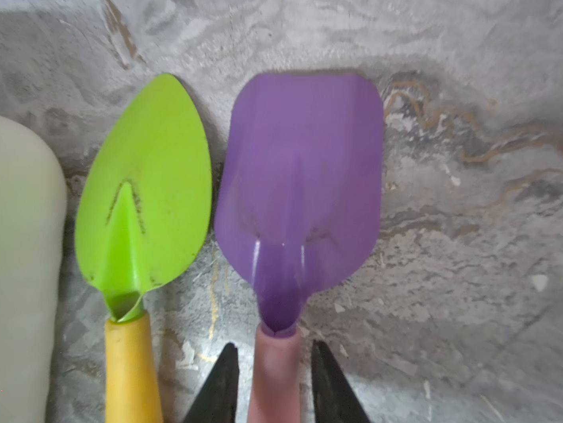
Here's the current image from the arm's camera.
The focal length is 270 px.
**Question:** A horizontal scan of the image sees the purple square-bladed shovel seen at (299, 168) before the yellow handle seen at (131, 380). At which edge, right or left, does the scan finish?
**Answer:** left

**Question:** Nudging the yellow handle seen at (131, 380) sideways with fingers on its left side in the camera's view: away from the gripper or toward the gripper?
**Answer:** toward the gripper

